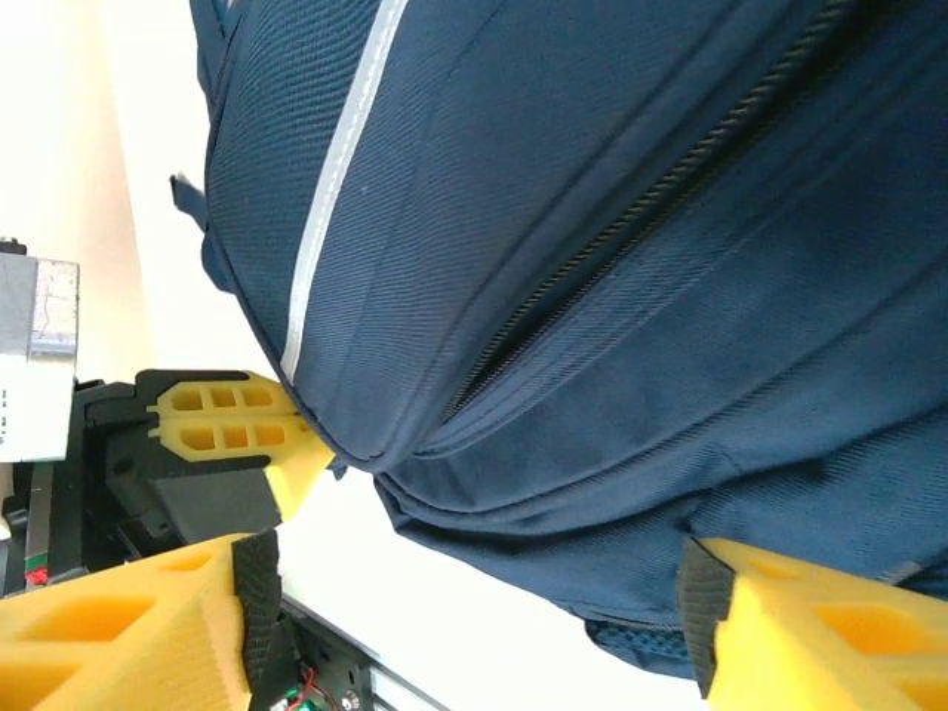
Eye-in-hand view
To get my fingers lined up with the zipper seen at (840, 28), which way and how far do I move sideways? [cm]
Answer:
right: 5.1
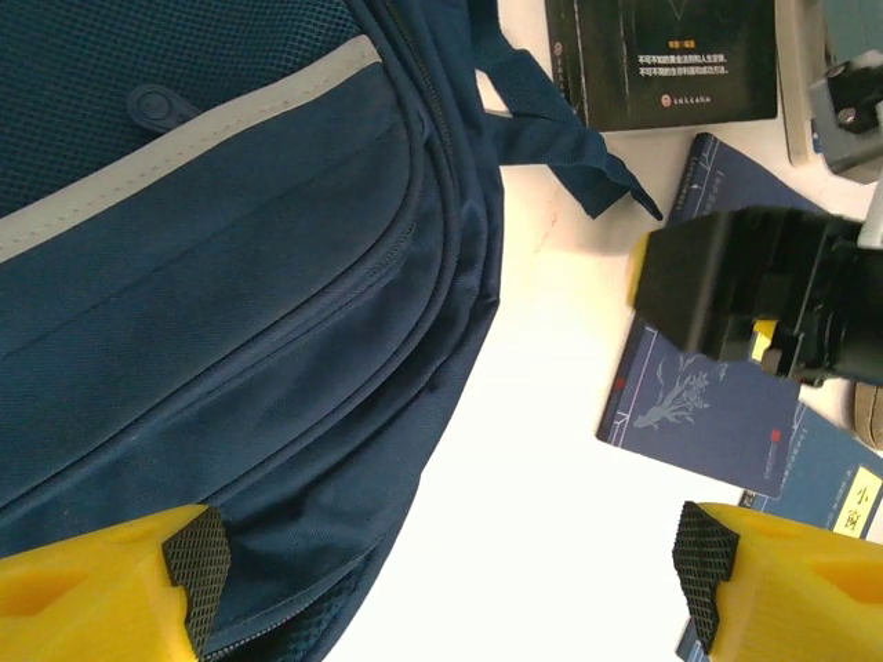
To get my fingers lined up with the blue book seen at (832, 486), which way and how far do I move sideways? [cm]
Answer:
right: 27.4
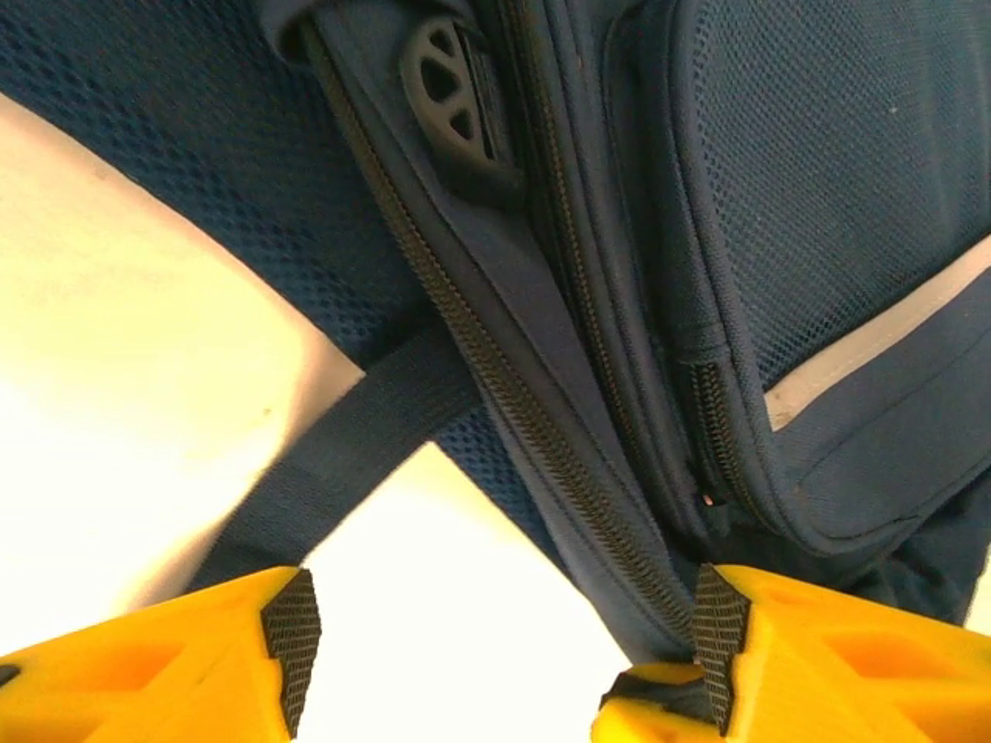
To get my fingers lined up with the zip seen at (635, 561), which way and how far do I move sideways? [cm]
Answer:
right: 2.7
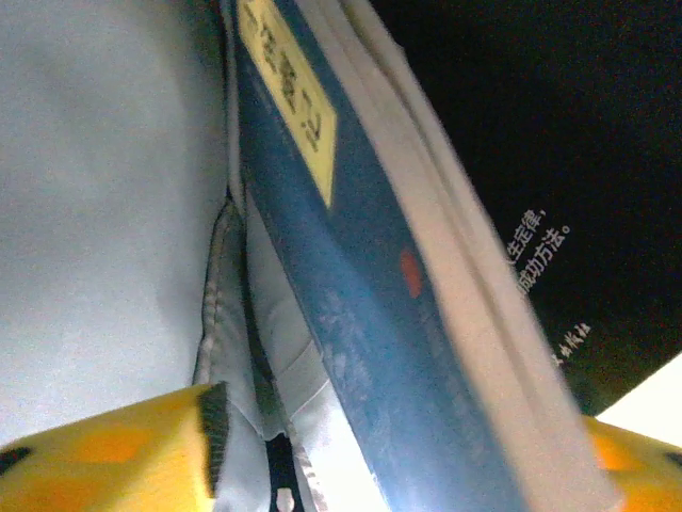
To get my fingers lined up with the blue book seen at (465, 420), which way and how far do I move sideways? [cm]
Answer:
right: 1.9
